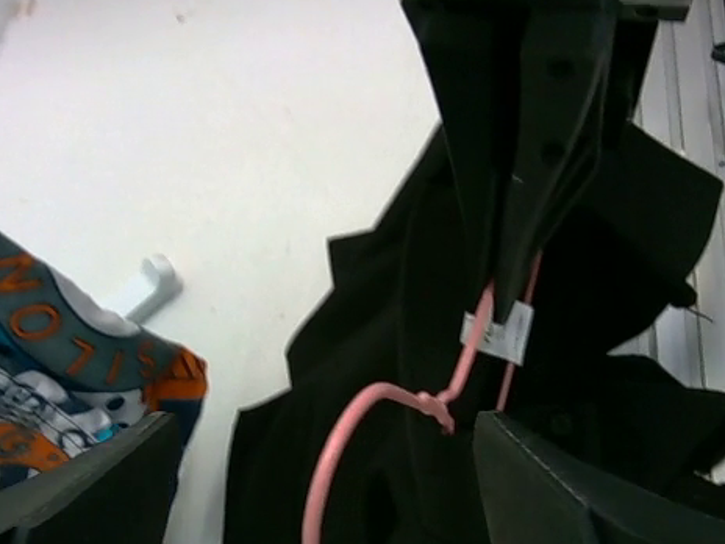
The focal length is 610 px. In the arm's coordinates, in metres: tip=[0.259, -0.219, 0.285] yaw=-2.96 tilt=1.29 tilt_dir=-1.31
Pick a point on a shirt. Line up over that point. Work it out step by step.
Shirt: at (258, 536)
Going straight down, the gripper lands at: (456, 541)
Error right in the image ≈ -0.130 m
Error up in the image ≈ 0.003 m
Image right, in the arm's axes = (cos(yaw), sin(yaw)) = (cos(-2.96), sin(-2.96)) = (-0.984, -0.181)
Image up, in the arm's axes = (-sin(yaw), cos(yaw)) = (0.181, -0.984)
Move = error right × image right + error up × image up = -0.130 × (-0.984, -0.181) + 0.003 × (0.181, -0.984) = (0.128, 0.021) m
New position = tip + move = (0.259, -0.219) + (0.128, 0.021) = (0.387, -0.198) m
Distance to move = √(0.128² + 0.021²) = 0.130 m
Lined up to begin with (within 0.02 m)? 0.130 ≥ 0.02, so no
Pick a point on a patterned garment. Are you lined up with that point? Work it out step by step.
Patterned garment: at (0, 365)
Going straight down, the gripper lands at: (456, 541)
Error right in the image ≈ -0.167 m
Error up in the image ≈ 0.056 m
Image right, in the arm's axes = (cos(yaw), sin(yaw)) = (cos(-2.96), sin(-2.96)) = (-0.984, -0.181)
Image up, in the arm's axes = (-sin(yaw), cos(yaw)) = (0.181, -0.984)
Move = error right × image right + error up × image up = -0.167 × (-0.984, -0.181) + 0.056 × (0.181, -0.984) = (0.174, -0.025) m
New position = tip + move = (0.259, -0.219) + (0.174, -0.025) = (0.433, -0.244) m
Distance to move = √(0.174² + (-0.025)²) = 0.176 m
Lined up (within 0.02 m)? 0.176 ≥ 0.02, so no
